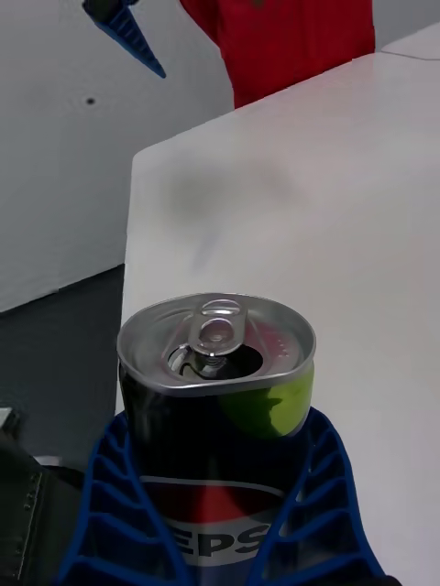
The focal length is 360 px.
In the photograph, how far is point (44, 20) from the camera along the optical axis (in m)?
1.301

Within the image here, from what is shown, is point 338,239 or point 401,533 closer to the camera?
point 401,533

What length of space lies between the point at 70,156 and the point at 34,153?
0.485 feet

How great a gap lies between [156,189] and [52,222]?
1322mm

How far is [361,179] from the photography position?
43.4 centimetres

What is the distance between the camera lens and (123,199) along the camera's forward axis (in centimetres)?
172.3

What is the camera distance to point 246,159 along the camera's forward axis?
0.592m

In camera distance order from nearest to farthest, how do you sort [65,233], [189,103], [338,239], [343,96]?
[338,239]
[343,96]
[189,103]
[65,233]

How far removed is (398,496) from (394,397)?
6.1 cm

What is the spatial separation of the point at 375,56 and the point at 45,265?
1.699 meters

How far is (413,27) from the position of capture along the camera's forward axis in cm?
151.1

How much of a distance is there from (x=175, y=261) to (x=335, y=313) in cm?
20.8

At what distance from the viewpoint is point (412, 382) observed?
9.32 inches

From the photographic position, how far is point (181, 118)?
1.566m

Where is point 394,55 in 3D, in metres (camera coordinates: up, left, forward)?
(0.480, -0.355, 0.709)

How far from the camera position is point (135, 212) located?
22.66 inches

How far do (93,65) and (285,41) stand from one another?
95.7 centimetres

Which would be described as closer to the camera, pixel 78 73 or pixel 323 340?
pixel 323 340

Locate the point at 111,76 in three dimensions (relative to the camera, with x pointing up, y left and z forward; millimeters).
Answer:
(883, 421, 1433)

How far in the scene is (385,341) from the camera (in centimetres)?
26.5

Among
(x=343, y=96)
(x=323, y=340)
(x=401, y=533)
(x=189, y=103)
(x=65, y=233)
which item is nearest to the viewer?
(x=401, y=533)

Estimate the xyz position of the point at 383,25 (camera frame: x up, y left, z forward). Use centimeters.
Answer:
(113.5, -70.1, 149.1)
